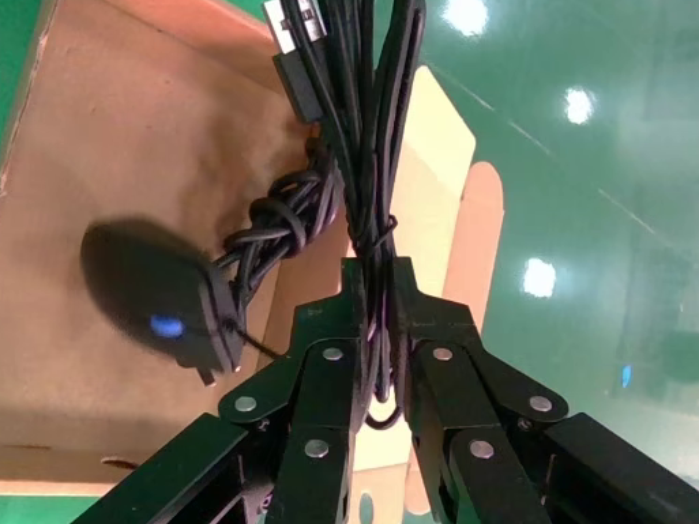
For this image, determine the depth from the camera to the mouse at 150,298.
31.2 cm.
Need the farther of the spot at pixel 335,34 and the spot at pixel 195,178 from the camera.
The spot at pixel 195,178.
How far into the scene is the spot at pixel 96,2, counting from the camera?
29.3 cm.
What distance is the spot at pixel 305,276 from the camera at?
36.5 cm.
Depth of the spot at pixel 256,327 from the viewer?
36.5 cm.
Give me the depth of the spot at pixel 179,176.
32.6 cm.
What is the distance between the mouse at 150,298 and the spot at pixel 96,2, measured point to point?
15.1 cm.
